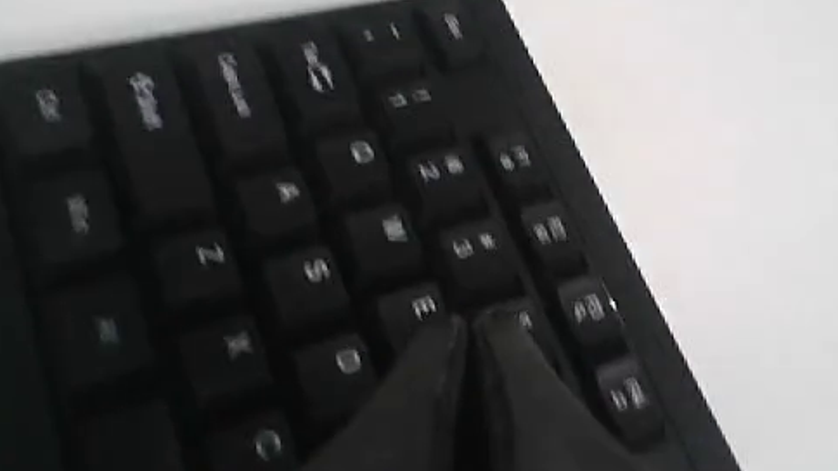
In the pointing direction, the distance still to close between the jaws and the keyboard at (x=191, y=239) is 5.6 cm.
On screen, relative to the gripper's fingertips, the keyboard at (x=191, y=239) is higher.
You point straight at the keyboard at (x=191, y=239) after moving 5.4 cm left and 0.3 cm up.
